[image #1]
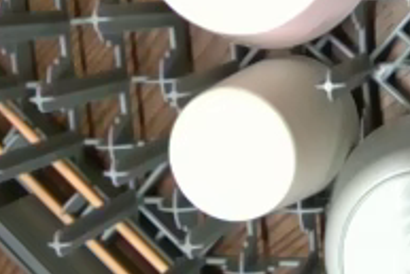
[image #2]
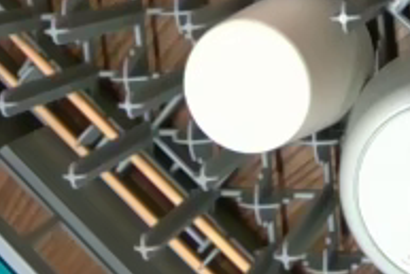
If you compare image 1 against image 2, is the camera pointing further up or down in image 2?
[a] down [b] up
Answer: [a] down
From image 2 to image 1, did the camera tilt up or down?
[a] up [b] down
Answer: [a] up
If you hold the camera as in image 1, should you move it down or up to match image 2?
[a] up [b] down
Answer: [b] down
